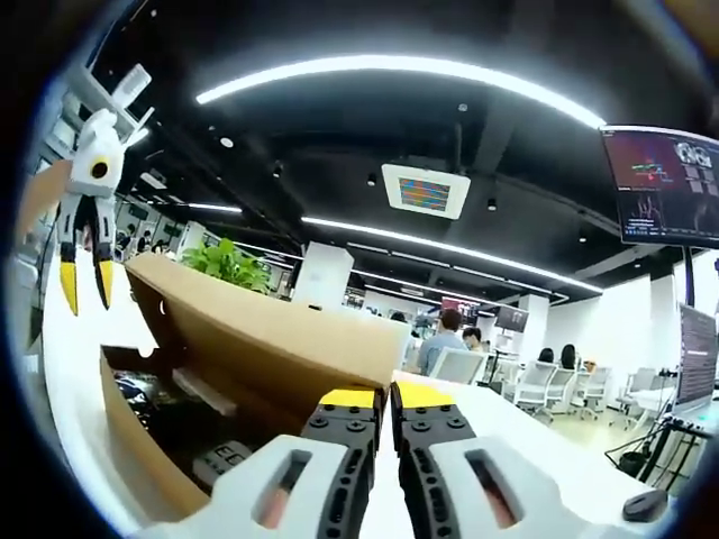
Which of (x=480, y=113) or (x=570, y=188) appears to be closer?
(x=480, y=113)

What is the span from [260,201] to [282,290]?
1.97 meters

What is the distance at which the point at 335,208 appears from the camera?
3838 millimetres

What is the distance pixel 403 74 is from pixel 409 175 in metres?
1.11

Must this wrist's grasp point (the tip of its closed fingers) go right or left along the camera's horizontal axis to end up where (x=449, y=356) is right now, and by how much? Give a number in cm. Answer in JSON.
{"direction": "right", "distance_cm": 51.0}

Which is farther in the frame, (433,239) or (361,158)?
(433,239)

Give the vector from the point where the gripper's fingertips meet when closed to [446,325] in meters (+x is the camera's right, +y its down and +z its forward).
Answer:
(0.608, 0.407, 1.914)

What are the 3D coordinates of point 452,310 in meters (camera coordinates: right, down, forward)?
(0.687, 0.340, 2.100)

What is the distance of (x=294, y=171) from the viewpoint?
302.8 cm

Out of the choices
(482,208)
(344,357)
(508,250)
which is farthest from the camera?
(508,250)

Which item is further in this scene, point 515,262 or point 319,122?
point 515,262

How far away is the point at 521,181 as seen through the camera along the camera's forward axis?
7.385ft

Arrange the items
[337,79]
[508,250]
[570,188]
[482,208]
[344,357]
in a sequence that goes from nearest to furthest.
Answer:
1. [344,357]
2. [337,79]
3. [570,188]
4. [482,208]
5. [508,250]

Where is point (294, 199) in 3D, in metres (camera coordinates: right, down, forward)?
(-1.441, -1.295, 3.791)

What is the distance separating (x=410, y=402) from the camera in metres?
0.09

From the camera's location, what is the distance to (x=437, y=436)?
0.207ft

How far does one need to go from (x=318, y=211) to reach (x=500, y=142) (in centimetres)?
319.6

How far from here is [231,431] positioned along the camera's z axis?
17.4 centimetres

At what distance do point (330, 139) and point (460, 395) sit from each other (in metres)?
2.69

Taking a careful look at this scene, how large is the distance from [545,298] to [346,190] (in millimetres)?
5294

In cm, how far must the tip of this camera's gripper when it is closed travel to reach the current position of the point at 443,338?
182.1

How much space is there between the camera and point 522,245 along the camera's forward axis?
11.380ft

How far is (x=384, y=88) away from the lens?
1603 millimetres

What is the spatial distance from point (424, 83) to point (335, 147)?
4.366ft

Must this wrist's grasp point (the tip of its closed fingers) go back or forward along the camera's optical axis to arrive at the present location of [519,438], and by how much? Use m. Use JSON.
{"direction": "forward", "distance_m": 0.271}

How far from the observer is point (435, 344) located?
69.26 inches

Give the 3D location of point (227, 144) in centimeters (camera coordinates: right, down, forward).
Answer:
(-217.6, -187.6, 252.3)
